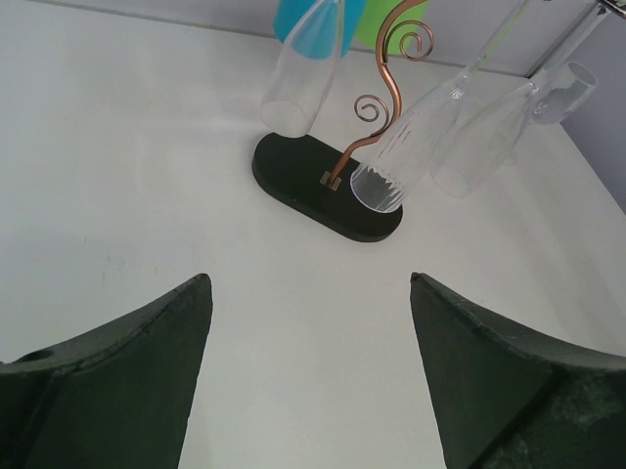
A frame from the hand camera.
On the horizontal interval spanning the centers of the bright blue cup at x=286, y=17 and the coppery twisted stem at x=387, y=31, which end, left or right, is the bright blue cup at x=286, y=17 at?
=> left
If a robot asked for the leftmost of the coppery twisted stem at x=387, y=31 and the bright blue cup at x=286, y=17 picked the coppery twisted stem at x=387, y=31, did it make a mistake?
=> yes
